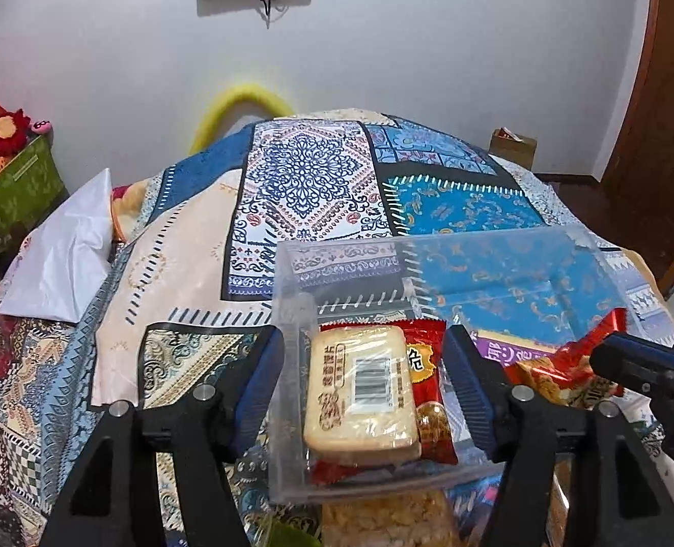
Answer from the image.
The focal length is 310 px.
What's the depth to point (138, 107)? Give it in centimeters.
The depth is 92.8 cm.
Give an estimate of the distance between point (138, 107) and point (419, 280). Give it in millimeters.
My estimate is 1272 mm.
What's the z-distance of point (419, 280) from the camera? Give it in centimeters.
27.0 cm, roughly.
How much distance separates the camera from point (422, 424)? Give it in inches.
Point (422, 424) sits about 6.3 in away.
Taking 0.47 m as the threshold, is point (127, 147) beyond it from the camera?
Yes
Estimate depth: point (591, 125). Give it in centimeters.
Point (591, 125) sits about 123.7 cm away.
